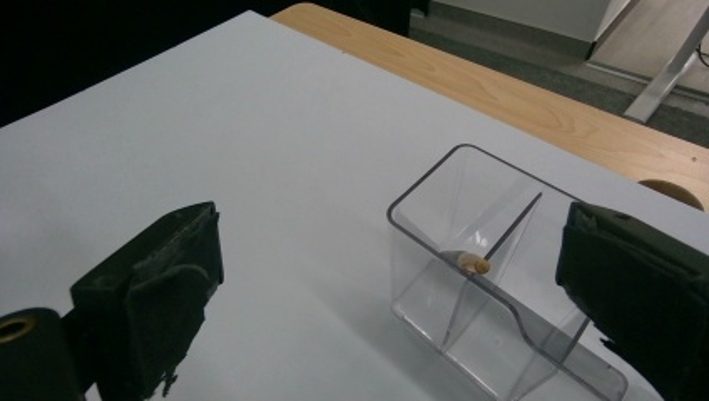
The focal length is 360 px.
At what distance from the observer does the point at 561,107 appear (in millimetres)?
373

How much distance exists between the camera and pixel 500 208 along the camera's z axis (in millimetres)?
186

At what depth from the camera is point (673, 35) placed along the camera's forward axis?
59.30 inches

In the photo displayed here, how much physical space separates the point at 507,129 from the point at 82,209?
38.1 centimetres

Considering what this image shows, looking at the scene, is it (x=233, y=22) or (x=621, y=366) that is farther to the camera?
(x=233, y=22)

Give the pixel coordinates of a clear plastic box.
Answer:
[492,276]

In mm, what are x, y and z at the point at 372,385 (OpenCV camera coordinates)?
(10, 106, 207)

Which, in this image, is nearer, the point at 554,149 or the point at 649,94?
the point at 554,149

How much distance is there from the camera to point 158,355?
6.6 cm

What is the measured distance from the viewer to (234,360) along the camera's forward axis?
223 mm

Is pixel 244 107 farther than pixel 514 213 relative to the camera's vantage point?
Yes

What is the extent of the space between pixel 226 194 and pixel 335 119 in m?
0.127

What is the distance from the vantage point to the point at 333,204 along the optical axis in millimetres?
292

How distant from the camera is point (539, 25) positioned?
1525 mm

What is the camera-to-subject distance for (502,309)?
13.7 cm

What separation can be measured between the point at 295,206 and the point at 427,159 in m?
0.119

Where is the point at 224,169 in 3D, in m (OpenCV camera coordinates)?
(-0.117, -0.028, 0.328)

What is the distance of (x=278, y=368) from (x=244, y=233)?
4.22 inches
